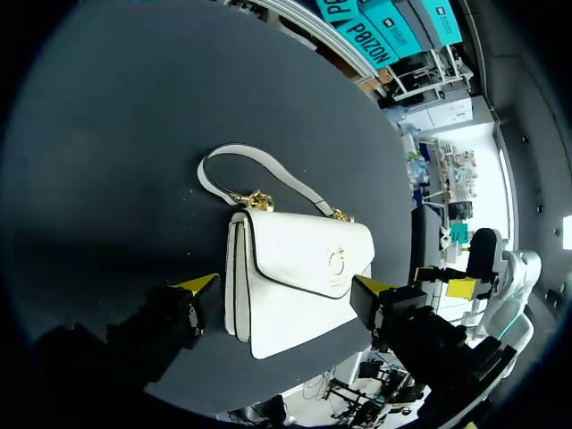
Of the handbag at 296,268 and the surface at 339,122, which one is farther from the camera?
surface at 339,122
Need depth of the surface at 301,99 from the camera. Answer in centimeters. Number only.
27.2
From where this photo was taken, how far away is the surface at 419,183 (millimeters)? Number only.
3374
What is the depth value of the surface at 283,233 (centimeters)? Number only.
16.2
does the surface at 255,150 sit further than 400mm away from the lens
nope
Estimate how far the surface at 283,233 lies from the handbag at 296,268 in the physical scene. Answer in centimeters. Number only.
3.3
